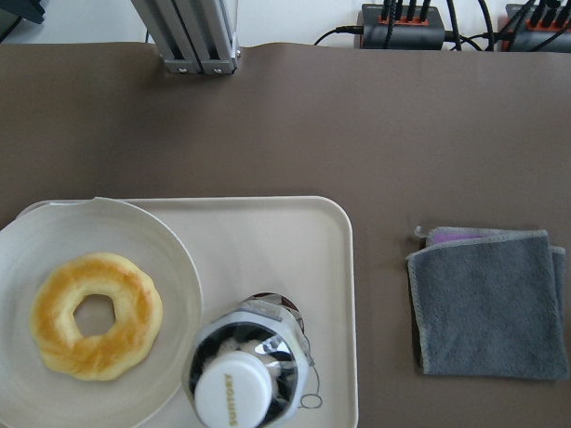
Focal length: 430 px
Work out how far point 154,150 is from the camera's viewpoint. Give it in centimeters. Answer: 40.5
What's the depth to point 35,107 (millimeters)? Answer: 414
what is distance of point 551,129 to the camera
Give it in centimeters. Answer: 40.1
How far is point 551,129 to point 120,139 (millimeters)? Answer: 406
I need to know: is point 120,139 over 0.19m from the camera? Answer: yep
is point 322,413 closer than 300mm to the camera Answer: nope
